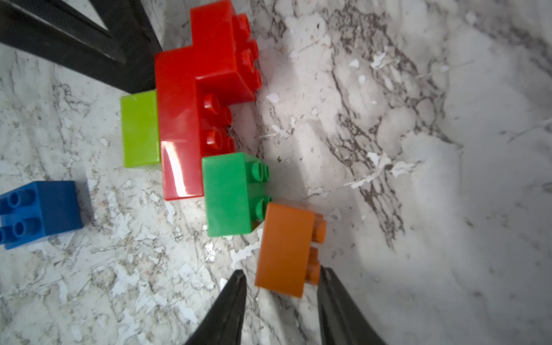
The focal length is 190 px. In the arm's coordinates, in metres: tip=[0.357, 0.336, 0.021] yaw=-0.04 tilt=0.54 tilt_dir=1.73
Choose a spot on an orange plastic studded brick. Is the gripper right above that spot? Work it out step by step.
Orange plastic studded brick: pixel (284, 248)
Where the gripper would land: (281, 270)
Offset right in the picture ~ 0.004 m
Offset up in the picture ~ 0.021 m
Picture right, in the arm's axes = (cos(yaw), sin(yaw)) = (cos(-0.04), sin(-0.04)) = (0.999, -0.040)
Picture up, in the arm's axes = (-sin(yaw), cos(yaw)) = (0.040, 0.999)
Move = offset right * picture right + offset up * picture up = 0.004 * (0.999, -0.040) + 0.021 * (0.040, 0.999) = (0.005, 0.021) m
Goal = tip + move = (0.357, 0.336) + (0.005, 0.021) = (0.362, 0.357) m
Length of the move = sqrt(0.005**2 + 0.021**2) = 0.022 m
Lined up (within 0.02 m)? 0.022 >= 0.02, so no
